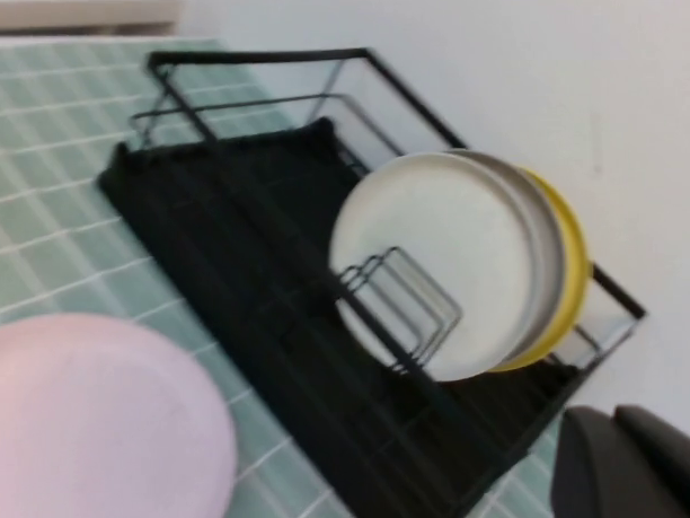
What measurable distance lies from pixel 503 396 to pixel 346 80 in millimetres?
385

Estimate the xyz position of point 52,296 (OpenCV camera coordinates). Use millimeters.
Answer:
(-206, 26, 478)

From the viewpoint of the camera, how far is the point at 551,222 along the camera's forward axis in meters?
0.50

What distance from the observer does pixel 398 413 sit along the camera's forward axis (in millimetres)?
526

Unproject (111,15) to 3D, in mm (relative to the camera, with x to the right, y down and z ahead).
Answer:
(-281, -293, 823)

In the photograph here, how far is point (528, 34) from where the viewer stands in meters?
0.62

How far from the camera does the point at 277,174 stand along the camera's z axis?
68.6 cm

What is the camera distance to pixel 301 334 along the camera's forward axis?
533mm

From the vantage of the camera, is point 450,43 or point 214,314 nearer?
point 214,314

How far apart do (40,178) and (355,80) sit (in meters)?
0.36

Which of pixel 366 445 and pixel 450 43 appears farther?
pixel 450 43

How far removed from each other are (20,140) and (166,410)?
0.889 feet

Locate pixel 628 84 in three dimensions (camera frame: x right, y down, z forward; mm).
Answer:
(236, -146, 581)

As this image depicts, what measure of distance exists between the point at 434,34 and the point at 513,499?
1.422 feet

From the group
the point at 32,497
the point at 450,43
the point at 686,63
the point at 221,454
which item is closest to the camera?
the point at 32,497

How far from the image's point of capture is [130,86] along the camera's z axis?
68.2 centimetres

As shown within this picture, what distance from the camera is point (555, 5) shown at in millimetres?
602

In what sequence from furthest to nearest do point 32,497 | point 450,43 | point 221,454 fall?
1. point 450,43
2. point 221,454
3. point 32,497

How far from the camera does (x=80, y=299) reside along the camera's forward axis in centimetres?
48.7

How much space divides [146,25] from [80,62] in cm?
23.0

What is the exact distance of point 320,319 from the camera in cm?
55.8

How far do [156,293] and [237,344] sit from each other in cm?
7.5

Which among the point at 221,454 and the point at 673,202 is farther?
the point at 673,202
